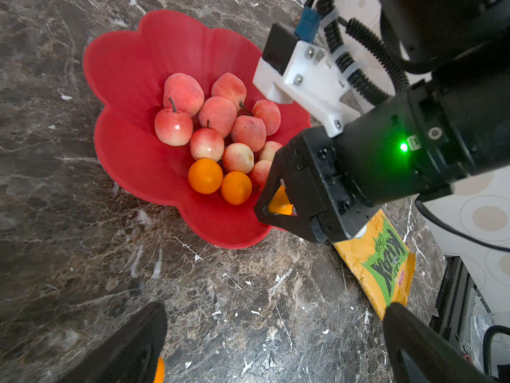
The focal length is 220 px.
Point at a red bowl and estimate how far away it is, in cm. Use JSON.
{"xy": [130, 60], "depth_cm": 20.4}
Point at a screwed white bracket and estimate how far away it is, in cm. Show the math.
Pixel: (313, 84)
Edge pixels: (299, 104), (330, 54)
Apparent size = sqrt((330 - 299)^2 + (104 - 54)^2) = 59 px
Actual size: about 4.1 cm
Depth = focal length * actual size / apparent size = 220 * 4.1 / 59 = 15.3 cm
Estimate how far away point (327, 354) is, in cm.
25.6
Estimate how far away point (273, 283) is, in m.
0.249
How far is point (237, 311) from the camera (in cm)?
21.7
